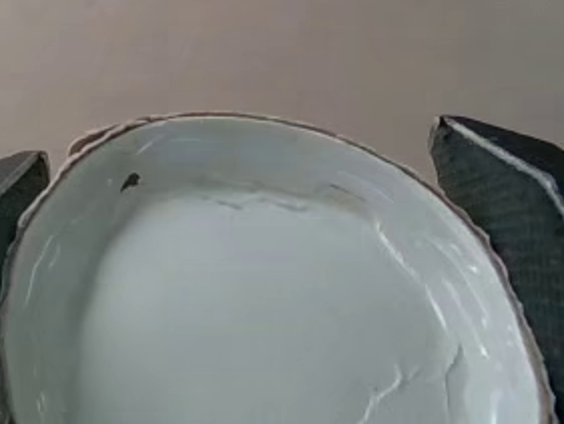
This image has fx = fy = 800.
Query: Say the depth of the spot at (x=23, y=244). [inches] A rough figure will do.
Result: 3 in
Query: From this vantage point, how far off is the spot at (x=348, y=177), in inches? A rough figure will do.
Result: 4 in
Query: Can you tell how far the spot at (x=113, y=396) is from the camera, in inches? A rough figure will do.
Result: 3 in
